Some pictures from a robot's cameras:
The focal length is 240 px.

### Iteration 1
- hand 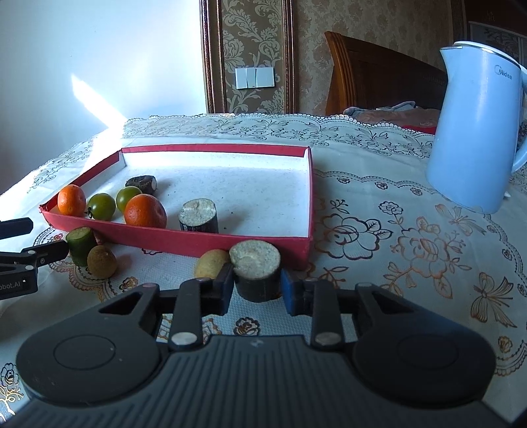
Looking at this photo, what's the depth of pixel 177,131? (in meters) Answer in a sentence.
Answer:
The image puts pixel 177,131 at a depth of 0.558 m.
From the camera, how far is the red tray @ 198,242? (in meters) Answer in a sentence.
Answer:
The image puts the red tray @ 198,242 at a depth of 0.185 m.
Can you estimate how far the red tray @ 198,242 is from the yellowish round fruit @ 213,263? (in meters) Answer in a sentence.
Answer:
The real-world distance between the yellowish round fruit @ 213,263 and the red tray @ 198,242 is approximately 0.038 m.

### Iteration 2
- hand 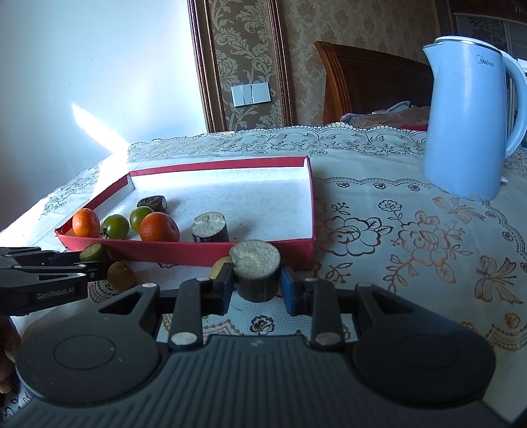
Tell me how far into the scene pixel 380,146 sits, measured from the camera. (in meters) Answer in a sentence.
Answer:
Seen from the camera, pixel 380,146 lies at a depth of 0.467 m.
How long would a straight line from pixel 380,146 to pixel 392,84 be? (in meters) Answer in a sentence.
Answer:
The distance of pixel 380,146 from pixel 392,84 is about 1.204 m.
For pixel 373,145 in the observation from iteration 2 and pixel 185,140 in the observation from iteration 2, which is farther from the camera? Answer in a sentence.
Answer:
Comparing how far pixel 373,145 in the observation from iteration 2 and pixel 185,140 in the observation from iteration 2 are from the camera, the farther is pixel 185,140 in the observation from iteration 2.
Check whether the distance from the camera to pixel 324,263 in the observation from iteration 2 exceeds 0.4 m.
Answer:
no
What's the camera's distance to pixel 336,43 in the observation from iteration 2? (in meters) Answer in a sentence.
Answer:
Pixel 336,43 in the observation from iteration 2 sits 1.095 m from the camera.
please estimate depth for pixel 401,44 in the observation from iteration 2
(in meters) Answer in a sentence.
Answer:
The camera is separated from pixel 401,44 in the observation from iteration 2 by 1.315 m.
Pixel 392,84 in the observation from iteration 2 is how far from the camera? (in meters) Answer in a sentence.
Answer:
Looking through the camera, pixel 392,84 in the observation from iteration 2 is about 1.256 m away.
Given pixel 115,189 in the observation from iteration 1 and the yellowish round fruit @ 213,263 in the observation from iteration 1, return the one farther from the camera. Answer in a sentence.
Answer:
For pixel 115,189 in the observation from iteration 1 versus the yellowish round fruit @ 213,263 in the observation from iteration 1, the deeper object is pixel 115,189 in the observation from iteration 1.
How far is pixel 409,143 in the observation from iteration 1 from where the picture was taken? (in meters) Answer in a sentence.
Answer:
The depth at pixel 409,143 in the observation from iteration 1 is 0.465 m.
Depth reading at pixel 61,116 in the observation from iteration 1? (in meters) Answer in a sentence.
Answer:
The range from the camera to pixel 61,116 in the observation from iteration 1 is 0.702 m.
